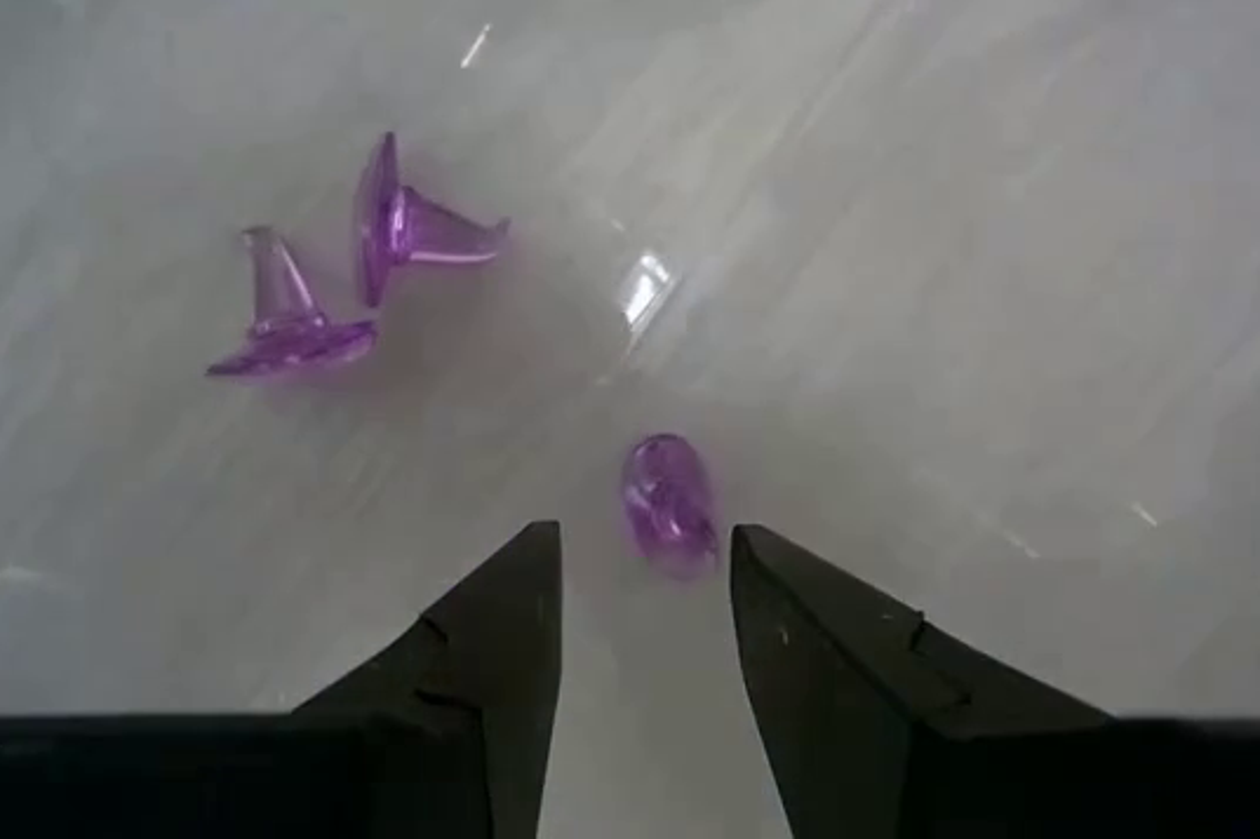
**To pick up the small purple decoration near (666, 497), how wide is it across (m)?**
approx. 0.015 metres

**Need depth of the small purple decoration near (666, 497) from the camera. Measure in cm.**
approx. 12.7 centimetres

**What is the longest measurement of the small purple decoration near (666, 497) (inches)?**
approx. 1.0 inches

